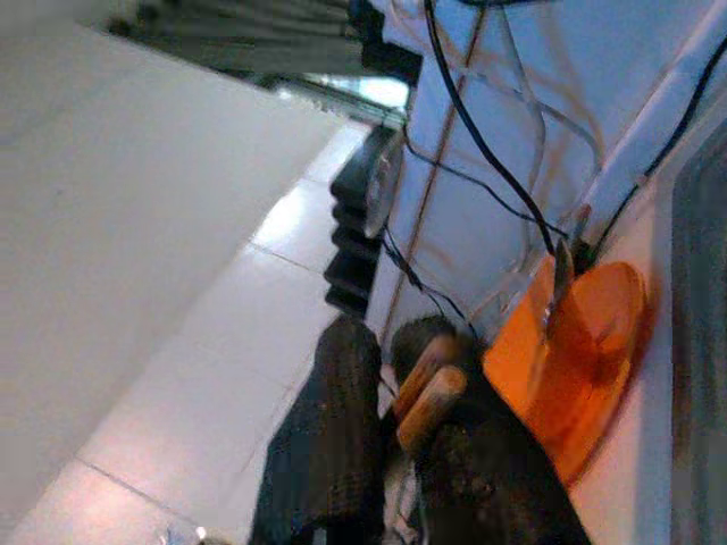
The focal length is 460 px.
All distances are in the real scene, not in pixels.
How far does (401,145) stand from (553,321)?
263 mm

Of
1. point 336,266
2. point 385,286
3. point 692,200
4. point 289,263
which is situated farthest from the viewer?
point 289,263

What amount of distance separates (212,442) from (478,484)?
33.92 inches

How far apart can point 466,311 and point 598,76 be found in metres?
0.387

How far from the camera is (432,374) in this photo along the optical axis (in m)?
0.073

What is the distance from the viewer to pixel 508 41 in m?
0.354

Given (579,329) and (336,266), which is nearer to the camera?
(579,329)

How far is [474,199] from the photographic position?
0.509 meters

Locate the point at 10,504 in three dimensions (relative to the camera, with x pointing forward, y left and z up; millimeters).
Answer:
(764, 597, -402)

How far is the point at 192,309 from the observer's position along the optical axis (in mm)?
954

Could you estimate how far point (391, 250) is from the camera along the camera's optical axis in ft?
2.023

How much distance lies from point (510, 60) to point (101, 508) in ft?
2.961

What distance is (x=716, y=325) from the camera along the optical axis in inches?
9.77

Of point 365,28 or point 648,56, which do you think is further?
point 365,28

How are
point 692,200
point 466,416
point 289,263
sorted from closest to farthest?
point 466,416, point 692,200, point 289,263

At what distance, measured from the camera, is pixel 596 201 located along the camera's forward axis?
455 mm

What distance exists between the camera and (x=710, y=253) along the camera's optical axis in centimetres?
27.8

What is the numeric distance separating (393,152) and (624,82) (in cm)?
22.0

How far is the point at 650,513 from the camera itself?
0.235 metres

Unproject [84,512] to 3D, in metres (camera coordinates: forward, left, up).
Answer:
(0.759, 0.471, -0.415)

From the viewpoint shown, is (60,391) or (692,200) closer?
(692,200)

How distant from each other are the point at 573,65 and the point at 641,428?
283 millimetres

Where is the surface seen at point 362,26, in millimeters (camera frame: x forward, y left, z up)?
(464, 0, 249)
